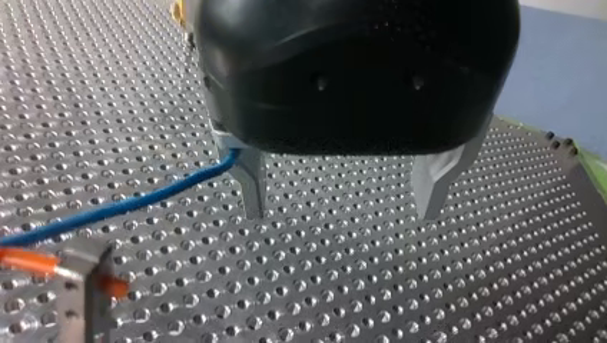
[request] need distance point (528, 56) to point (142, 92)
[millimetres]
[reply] 861 millimetres
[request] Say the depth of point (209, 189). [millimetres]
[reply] 347 millimetres
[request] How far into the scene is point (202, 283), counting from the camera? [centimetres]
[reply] 27.2 centimetres
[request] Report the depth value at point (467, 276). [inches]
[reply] 14.0 inches
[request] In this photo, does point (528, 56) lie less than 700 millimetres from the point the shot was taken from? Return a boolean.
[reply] false
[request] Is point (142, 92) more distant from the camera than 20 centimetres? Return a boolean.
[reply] true
